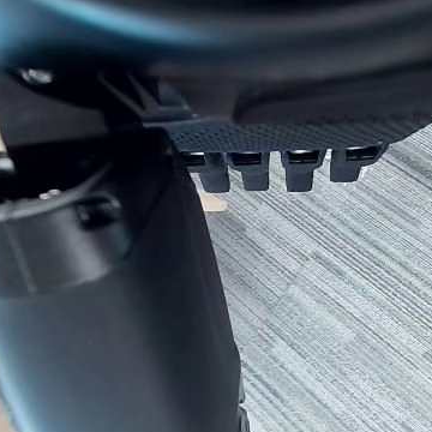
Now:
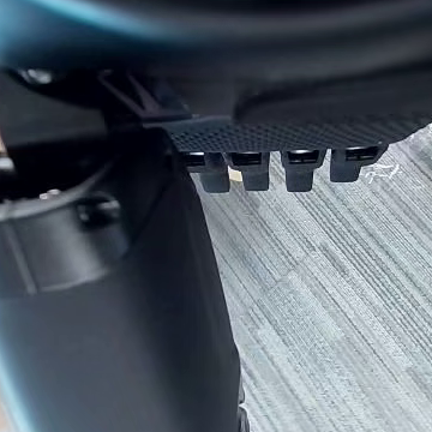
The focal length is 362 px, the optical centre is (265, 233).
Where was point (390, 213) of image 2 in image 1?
[371, 208]
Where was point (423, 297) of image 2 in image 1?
[421, 281]
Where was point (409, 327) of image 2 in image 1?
[415, 313]
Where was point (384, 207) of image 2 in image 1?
[364, 204]
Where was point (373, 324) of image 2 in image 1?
[381, 318]
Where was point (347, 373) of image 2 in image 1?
[368, 372]
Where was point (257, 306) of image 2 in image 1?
[266, 326]
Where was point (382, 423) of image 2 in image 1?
[413, 412]
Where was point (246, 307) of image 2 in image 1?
[256, 329]
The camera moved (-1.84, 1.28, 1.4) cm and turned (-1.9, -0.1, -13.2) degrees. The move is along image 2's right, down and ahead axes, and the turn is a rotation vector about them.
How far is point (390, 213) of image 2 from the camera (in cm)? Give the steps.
In image 1: (371, 208)
Lens distortion: small
Corrected for the turn = (371, 208) rotated by (1.9, 0.1, 13.2) degrees = (376, 221)
Shift in x = 376 − 390 = -14 px
Pixels from centre = 376 − 265 = 111 px
Depth = (focal length × move right − pixels from centre × move ahead) / shift = (362 × (-1.84) − 111 × 1.4) / (-14) = (-666.08 − 155.4) / (-14) = -821.48 / (-14) = 58.7 cm
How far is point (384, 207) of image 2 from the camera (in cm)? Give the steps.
In image 1: (364, 204)
Lens distortion: small
Corrected for the turn = (364, 204) rotated by (1.9, 0.1, 13.2) degrees = (370, 216)
Shift in x = 370 − 384 = -14 px
Pixels from centre = 370 − 265 = 105 px
Depth = (focal length × move right − pixels from centre × move ahead) / shift = (362 × (-1.84) − 105 × 1.4) / (-14) = (-666.08 − 147) / (-14) = -813.08 / (-14) = 58.1 cm
